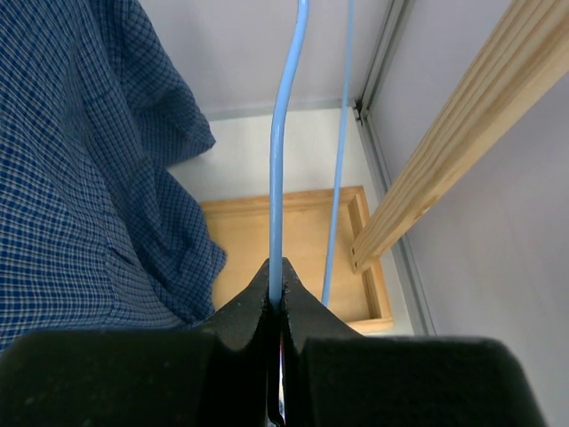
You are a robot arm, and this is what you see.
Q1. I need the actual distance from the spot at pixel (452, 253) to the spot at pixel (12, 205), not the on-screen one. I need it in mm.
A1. approx. 499 mm

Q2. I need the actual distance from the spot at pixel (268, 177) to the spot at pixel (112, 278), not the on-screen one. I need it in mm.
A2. approx. 402 mm

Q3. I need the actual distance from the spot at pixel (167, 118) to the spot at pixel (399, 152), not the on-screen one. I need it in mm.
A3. approx. 408 mm

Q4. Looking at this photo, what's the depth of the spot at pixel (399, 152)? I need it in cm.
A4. approx. 64.3 cm

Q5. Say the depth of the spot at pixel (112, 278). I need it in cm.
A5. approx. 30.3 cm

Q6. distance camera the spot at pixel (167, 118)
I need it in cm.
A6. approx. 51.6 cm

